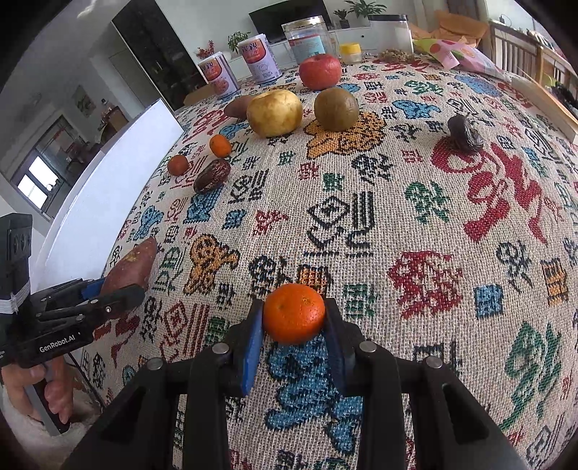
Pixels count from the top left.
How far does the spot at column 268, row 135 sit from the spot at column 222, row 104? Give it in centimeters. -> My estimate is 27.8 centimeters.
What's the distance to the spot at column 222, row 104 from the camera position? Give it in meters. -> 0.393 meters or so.
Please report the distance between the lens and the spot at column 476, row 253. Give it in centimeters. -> Roughly 10.5 centimeters from the viewpoint.
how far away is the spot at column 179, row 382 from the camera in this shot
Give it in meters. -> The spot at column 179, row 382 sits about 0.062 meters away.
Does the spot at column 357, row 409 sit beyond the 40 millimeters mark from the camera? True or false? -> True.
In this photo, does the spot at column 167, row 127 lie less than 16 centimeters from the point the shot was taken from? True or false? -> False.
